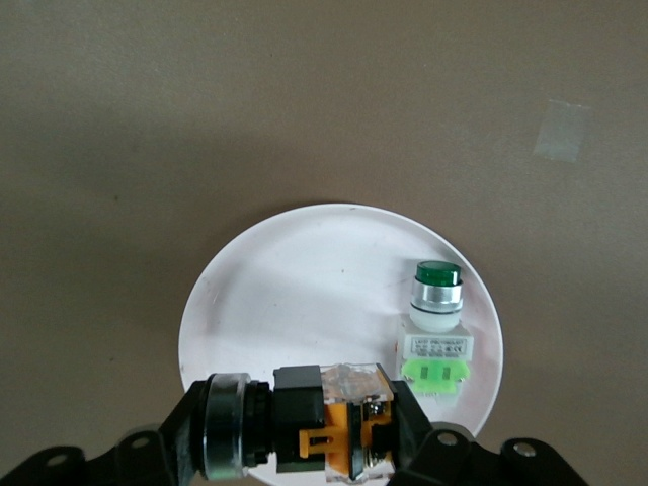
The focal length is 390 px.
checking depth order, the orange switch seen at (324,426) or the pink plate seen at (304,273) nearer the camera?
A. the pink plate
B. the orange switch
B.
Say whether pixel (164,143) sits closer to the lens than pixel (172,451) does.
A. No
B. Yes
A.
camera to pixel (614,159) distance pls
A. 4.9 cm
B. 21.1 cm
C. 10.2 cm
B.
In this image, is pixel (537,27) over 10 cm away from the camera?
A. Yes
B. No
A.
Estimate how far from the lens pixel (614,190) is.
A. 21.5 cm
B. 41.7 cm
A.
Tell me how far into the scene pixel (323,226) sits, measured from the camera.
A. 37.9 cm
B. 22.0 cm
B.
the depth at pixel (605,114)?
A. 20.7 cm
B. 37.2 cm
A.
